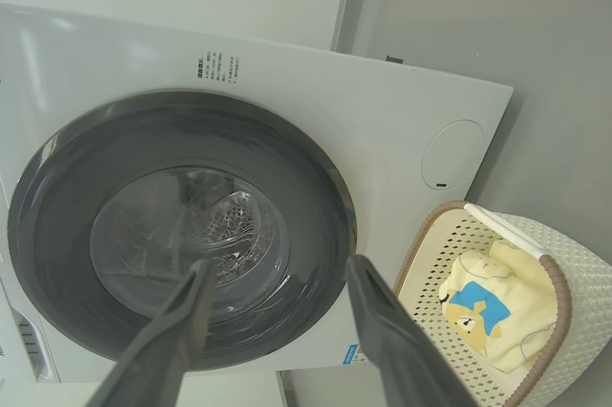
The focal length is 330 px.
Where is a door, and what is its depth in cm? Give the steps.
Pixel: (57, 219)
Opposite edges: (10, 208), (352, 249)
Size in the image = √((352 - 10)² + (249 - 208)²) = 344 px
Physical size ≈ 45.8 cm
Depth = focal length · physical size / size in the image = 330 · 45.8 / 344 = 43.9 cm
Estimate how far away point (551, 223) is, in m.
0.450
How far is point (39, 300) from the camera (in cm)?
47.2
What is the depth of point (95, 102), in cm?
37.8
